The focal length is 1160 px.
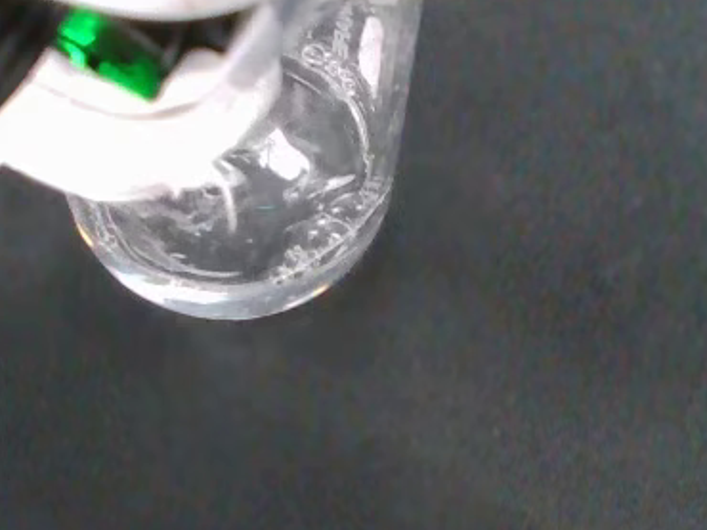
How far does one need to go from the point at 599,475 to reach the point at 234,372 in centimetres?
6.9

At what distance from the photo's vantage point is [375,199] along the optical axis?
0.215 meters

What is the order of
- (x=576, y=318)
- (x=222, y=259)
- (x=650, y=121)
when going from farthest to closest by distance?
1. (x=650, y=121)
2. (x=576, y=318)
3. (x=222, y=259)

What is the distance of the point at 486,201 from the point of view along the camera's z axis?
239 mm

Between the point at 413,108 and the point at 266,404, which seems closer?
the point at 266,404

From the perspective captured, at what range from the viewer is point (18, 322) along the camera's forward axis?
22.1 cm

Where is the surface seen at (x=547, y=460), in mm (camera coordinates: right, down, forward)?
(35, 36, 216)

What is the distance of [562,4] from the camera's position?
0.261 meters

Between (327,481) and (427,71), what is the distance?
0.092 meters

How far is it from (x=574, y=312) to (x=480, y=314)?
1.8 cm

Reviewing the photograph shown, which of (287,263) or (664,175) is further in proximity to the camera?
(664,175)

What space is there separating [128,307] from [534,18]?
0.108 m

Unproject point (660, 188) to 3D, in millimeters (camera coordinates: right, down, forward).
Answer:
(61, -15, 242)

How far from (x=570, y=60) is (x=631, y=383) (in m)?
0.073

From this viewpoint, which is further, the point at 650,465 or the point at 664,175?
the point at 664,175

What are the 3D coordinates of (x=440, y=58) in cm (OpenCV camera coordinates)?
(1.8, -4.4, 25.4)

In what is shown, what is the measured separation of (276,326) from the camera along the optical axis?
0.224m

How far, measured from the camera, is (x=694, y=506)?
21.4 centimetres

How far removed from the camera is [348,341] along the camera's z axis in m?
0.224

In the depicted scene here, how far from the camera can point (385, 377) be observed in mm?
221

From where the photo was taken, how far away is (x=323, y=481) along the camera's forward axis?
211 mm

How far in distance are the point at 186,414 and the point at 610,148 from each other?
0.102 metres

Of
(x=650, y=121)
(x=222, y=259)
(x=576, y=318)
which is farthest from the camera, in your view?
(x=650, y=121)
